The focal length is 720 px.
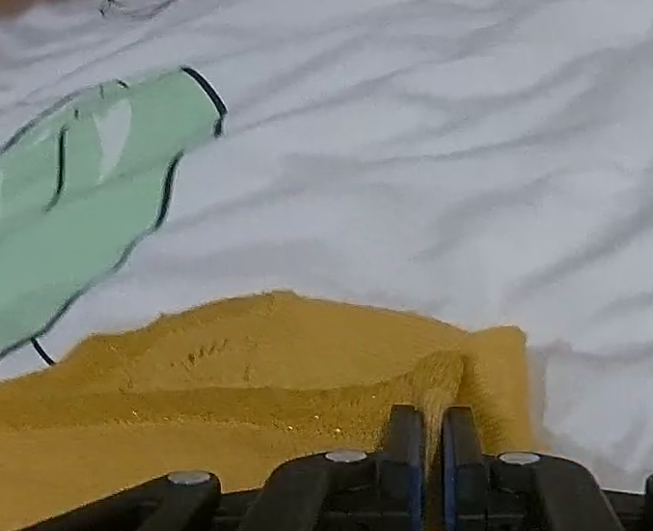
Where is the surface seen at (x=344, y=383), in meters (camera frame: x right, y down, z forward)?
(0.004, 0.029, 0.174)

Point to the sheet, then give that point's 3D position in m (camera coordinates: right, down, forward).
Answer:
(519, 128), at (0.069, -0.049, 0.249)

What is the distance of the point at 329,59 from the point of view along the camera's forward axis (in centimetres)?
34.3

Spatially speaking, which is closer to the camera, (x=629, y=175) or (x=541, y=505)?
(x=541, y=505)

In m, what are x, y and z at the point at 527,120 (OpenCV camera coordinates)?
(0.073, -0.053, 0.252)

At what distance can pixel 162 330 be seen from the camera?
21.8cm

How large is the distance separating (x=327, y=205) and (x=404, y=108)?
63 mm

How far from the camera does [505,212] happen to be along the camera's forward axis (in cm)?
21.4

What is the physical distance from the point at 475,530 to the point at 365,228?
0.145m

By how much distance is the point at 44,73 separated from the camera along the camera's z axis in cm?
55.1

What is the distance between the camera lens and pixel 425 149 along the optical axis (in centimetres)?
25.6

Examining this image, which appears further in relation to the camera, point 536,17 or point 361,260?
point 536,17

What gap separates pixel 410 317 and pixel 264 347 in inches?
1.57

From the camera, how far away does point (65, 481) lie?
0.159m

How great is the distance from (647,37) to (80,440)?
0.271m

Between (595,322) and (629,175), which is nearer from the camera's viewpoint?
(595,322)

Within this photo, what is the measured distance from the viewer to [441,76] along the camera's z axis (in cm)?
29.5

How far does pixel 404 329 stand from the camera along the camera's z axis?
0.180 m
